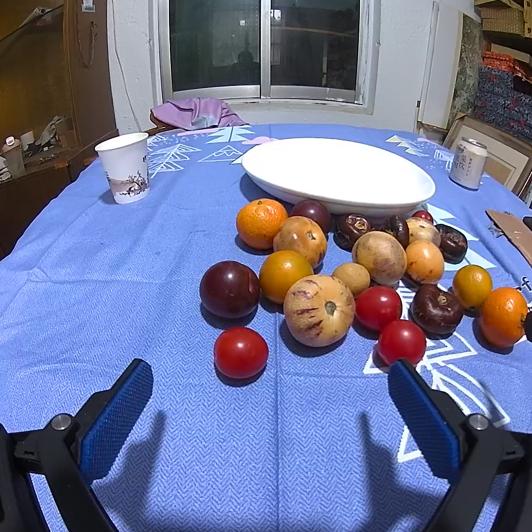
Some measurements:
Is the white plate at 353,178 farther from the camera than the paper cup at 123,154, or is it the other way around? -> The white plate
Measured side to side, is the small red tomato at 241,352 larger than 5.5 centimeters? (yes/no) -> No
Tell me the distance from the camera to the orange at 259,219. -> Roughly 23.7 centimeters
